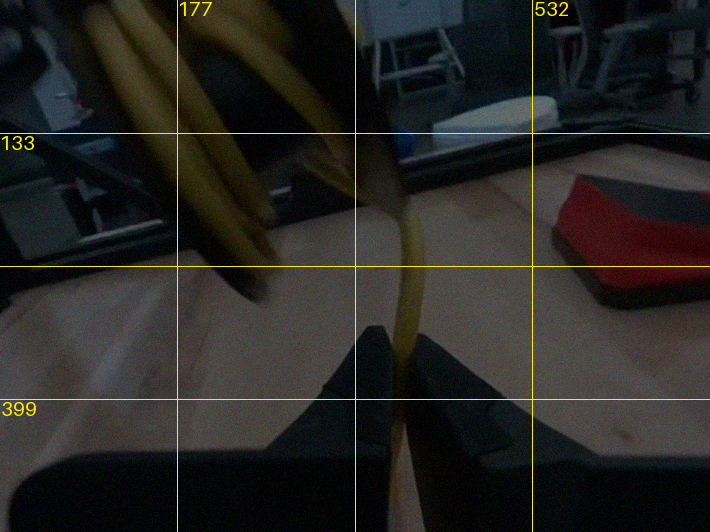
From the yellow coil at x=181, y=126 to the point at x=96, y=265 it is 0.53 m.
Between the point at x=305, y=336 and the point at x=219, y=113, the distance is 0.25 m.
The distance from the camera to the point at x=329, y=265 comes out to 0.41 m.
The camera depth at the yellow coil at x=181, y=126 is 0.07 m.
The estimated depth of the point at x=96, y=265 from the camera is 0.54 m.
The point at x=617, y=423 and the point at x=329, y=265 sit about 0.26 m from each other.
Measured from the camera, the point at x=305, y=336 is 0.31 m away.
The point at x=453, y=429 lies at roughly 0.07 m from the camera.
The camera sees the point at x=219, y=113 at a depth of 0.08 m.
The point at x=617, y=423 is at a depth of 0.20 m.
